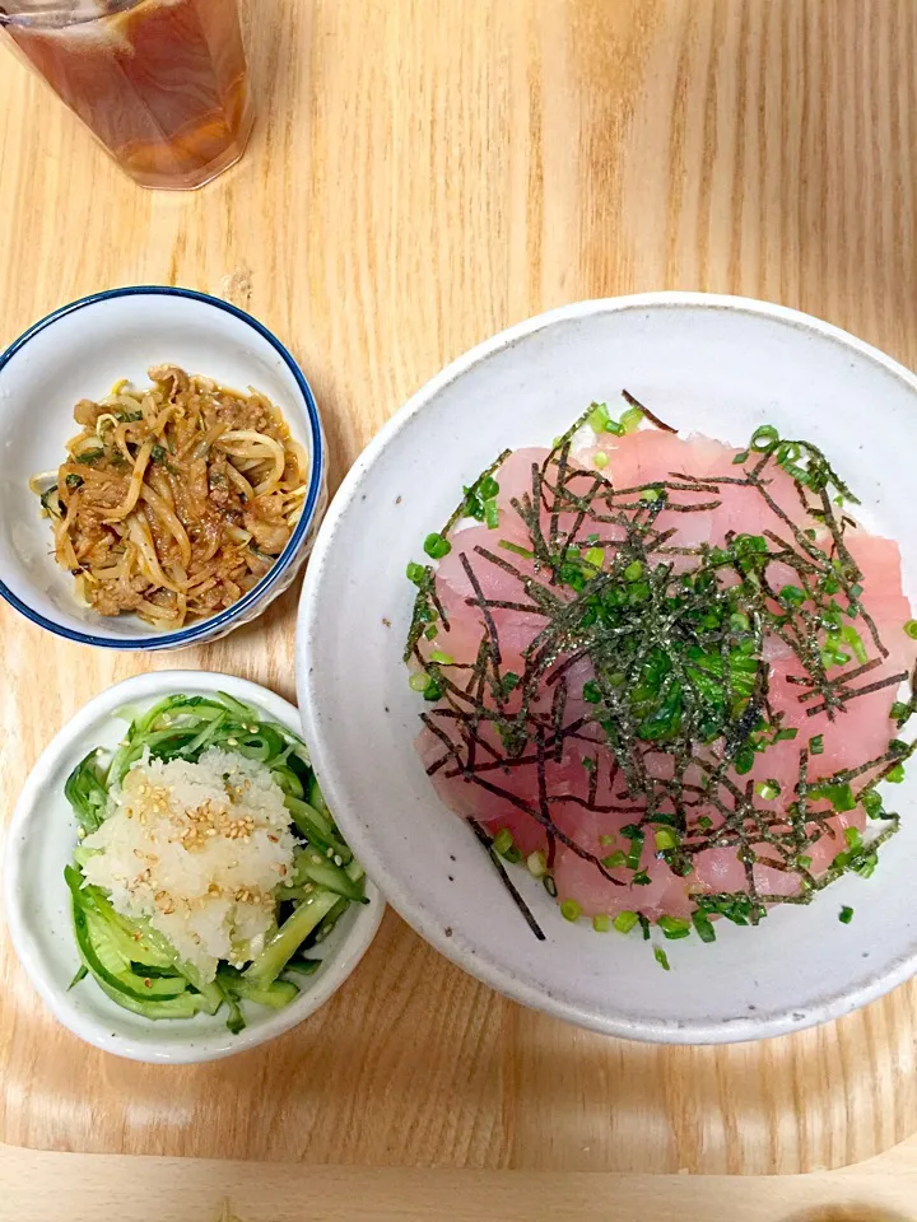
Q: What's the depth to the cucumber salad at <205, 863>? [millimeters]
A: 349 millimeters.
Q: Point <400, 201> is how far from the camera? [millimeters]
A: 397 millimeters.
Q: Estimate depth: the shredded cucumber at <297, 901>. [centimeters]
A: 36.7 centimeters.
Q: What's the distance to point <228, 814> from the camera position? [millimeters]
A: 355 millimeters.
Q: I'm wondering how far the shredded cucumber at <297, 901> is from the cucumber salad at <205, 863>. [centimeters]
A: 3.2 centimeters.
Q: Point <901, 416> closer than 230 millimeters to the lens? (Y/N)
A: N.
